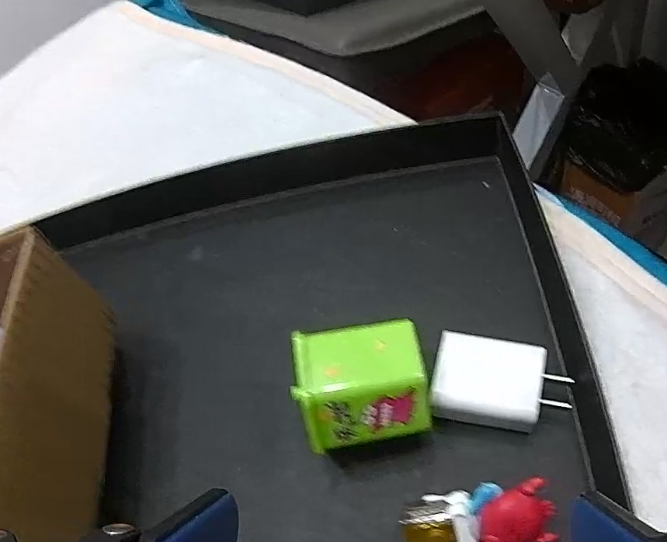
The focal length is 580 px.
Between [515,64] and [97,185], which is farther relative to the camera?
[515,64]

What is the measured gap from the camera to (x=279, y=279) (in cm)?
29.8

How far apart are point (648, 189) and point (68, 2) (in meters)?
1.450

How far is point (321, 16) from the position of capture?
0.516 meters

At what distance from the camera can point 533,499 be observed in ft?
0.606

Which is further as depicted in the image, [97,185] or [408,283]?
[97,185]

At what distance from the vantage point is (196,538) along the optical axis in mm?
99

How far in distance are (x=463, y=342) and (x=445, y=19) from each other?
0.393 metres

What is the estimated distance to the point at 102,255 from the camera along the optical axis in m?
0.339

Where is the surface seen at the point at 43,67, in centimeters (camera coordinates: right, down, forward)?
(-33.5, -24.1, 57.7)

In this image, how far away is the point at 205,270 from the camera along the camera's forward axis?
312mm

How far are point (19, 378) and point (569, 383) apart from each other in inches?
8.83

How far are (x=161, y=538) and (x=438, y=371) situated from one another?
15.8cm

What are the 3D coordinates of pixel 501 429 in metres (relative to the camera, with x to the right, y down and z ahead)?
(0.070, 0.066, 0.228)

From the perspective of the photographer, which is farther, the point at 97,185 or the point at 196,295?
the point at 97,185

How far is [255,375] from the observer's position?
0.268 meters

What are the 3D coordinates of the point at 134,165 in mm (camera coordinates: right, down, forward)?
(-145, -80, 400)

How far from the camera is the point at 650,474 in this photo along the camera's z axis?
0.648ft

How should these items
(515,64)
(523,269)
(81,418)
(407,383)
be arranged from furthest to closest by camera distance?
(515,64) > (523,269) > (81,418) > (407,383)

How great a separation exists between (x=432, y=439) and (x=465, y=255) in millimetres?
97

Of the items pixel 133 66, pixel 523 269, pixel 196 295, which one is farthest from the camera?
pixel 133 66

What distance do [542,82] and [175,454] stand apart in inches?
21.21

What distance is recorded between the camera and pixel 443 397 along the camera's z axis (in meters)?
0.222
